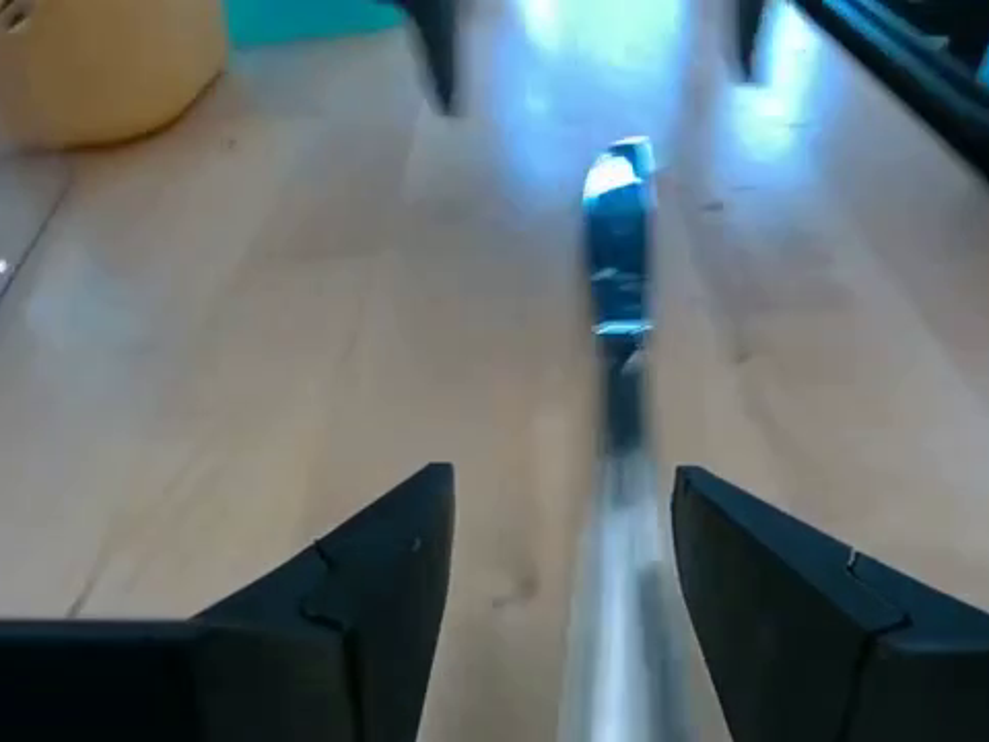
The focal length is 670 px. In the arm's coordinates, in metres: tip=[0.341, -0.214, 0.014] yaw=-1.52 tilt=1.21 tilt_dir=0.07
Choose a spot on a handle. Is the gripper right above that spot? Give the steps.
Handle: pixel (623, 514)
Going straight down, the gripper lands at: (561, 576)
Error right in the picture ≈ 0.014 m
Error up in the picture ≈ 0.012 m
Picture right, in the arm's axes = (cos(yaw), sin(yaw)) = (cos(-1.52), sin(-1.52)) = (0.051, -0.999)
Picture up, in the arm's axes = (-sin(yaw), cos(yaw)) = (0.999, 0.051)
Move = error right × picture right + error up × picture up = 0.014 × (0.051, -0.999) + 0.012 × (0.999, 0.051) = (0.013, -0.013) m
New position = tip + move = (0.341, -0.214) + (0.013, -0.013) = (0.354, -0.227) m
Distance to move = √(0.013² + (-0.013)²) = 0.018 m
Lined up (within 0.02 m)? 0.018 < 0.02, so yes
